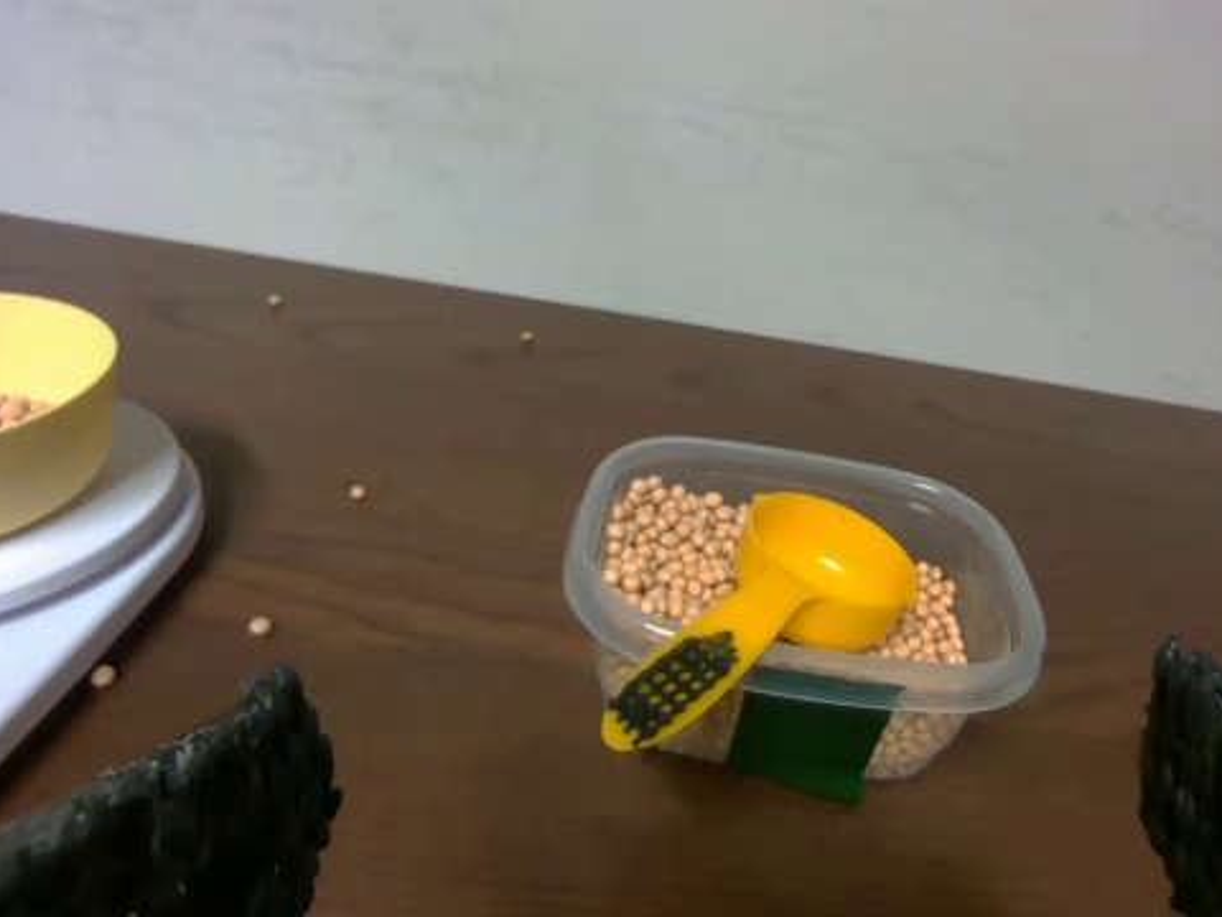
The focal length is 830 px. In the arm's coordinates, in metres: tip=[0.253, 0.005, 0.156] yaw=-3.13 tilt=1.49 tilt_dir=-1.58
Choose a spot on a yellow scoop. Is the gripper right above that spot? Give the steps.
Yellow scoop: at (828, 571)
Spot straight below the gripper: below the image
Offset right in the image ~ 0.054 m
Offset up in the image ~ 0.166 m
Image right, in the arm's axes = (cos(yaw), sin(yaw)) = (cos(-3.13), sin(-3.13)) = (-1.000, -0.012)
Image up, in the arm's axes = (-sin(yaw), cos(yaw)) = (0.012, -1.000)
Move = offset right * image right + offset up * image up = 0.054 * (-1.000, -0.012) + 0.166 * (0.012, -1.000) = (-0.052, -0.167) m
Goal = tip + move = (0.253, 0.005) + (-0.052, -0.167) = (0.201, -0.162) m
Distance to move = sqrt((-0.052)**2 + (-0.167)**2) = 0.175 m
Lined up (within 0.02 m)? 0.175 >= 0.02, so no
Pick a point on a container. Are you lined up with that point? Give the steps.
Container: at (945, 531)
Spot straight below the gripper: below the image
Offset right in the image ~ 0.106 m
Offset up in the image ~ 0.206 m
Image right, in the arm's axes = (cos(yaw), sin(yaw)) = (cos(-3.13), sin(-3.13)) = (-1.000, -0.012)
Image up, in the arm's axes = (-sin(yaw), cos(yaw)) = (0.012, -1.000)
Move = offset right * image right + offset up * image up = 0.106 * (-1.000, -0.012) + 0.206 * (0.012, -1.000) = (-0.104, -0.207) m
Goal = tip + move = (0.253, 0.005) + (-0.104, -0.207) = (0.149, -0.202) m
Distance to move = sqrt((-0.104)**2 + (-0.207)**2) = 0.232 m
Lined up (within 0.02 m)? 0.232 >= 0.02, so no
